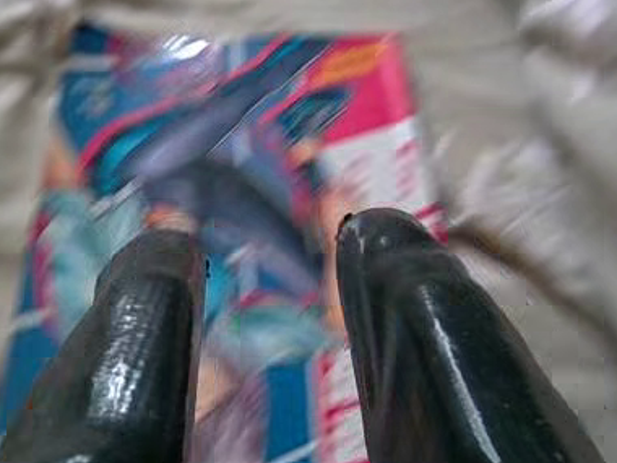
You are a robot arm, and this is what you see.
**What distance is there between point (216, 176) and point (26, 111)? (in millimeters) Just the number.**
99

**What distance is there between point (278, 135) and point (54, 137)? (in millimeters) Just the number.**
90

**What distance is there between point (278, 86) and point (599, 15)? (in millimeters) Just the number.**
125

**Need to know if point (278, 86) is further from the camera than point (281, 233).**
yes

